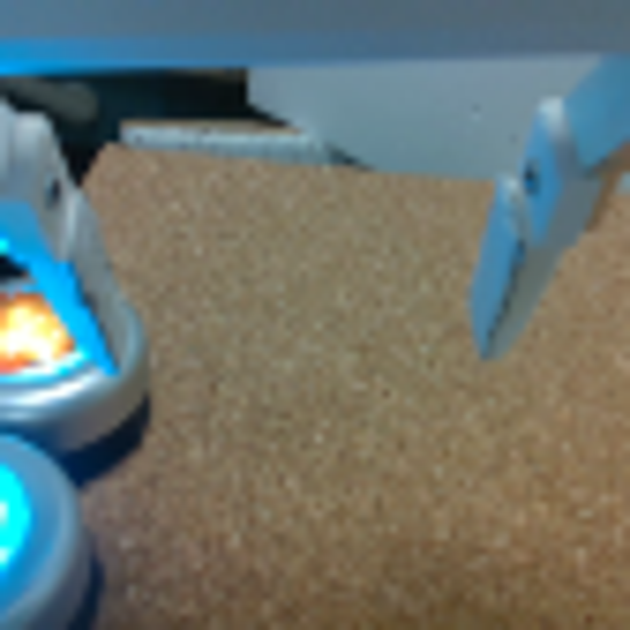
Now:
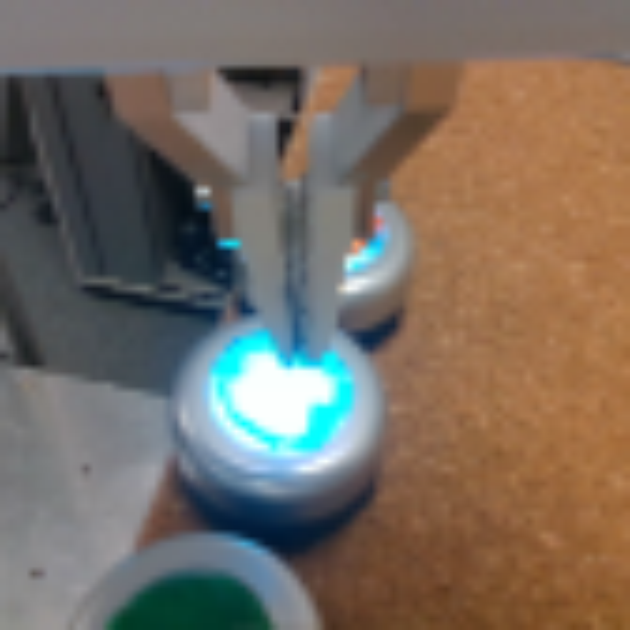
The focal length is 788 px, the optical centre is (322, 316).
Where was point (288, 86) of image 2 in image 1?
hidden
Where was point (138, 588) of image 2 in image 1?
out of view
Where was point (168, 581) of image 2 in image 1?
out of view
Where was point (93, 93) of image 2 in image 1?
out of view
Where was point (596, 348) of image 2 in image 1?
[368, 442]
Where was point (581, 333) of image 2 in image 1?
[352, 428]
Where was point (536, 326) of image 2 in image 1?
[302, 425]
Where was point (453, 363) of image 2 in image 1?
[203, 478]
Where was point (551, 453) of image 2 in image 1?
[315, 569]
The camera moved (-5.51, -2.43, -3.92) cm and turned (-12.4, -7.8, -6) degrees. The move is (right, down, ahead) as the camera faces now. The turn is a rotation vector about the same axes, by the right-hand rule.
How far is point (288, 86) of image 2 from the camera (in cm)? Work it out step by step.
Same point in image 1: hidden, so can't triangulate
Estimated depth ≈ 151.6 cm
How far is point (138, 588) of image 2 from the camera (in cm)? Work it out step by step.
Same point in image 1: out of view, so can't triangulate
Estimated depth ≈ 20.8 cm
